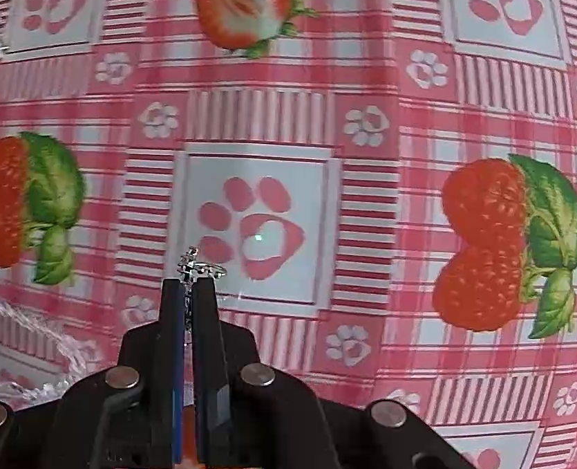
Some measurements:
[request] From the point at [223, 173], how far is the point at [20, 16]?
A: 3.9 inches B: 6.7 inches C: 2.3 inches
[reply] B
[request] Roughly how much farther back than the point at [119, 449] is the point at [184, 196]?
A: 5.0 inches B: 2.4 inches C: 10.3 inches D: 1.1 inches
[reply] A
[request] Does the gap between the lens and the point at [20, 16] exceed 5.1 inches?
A: No B: Yes
[reply] B
[request] Tell me if the point at [182, 169] is beyond 5.5 inches from the camera.
A: No B: Yes
[reply] B
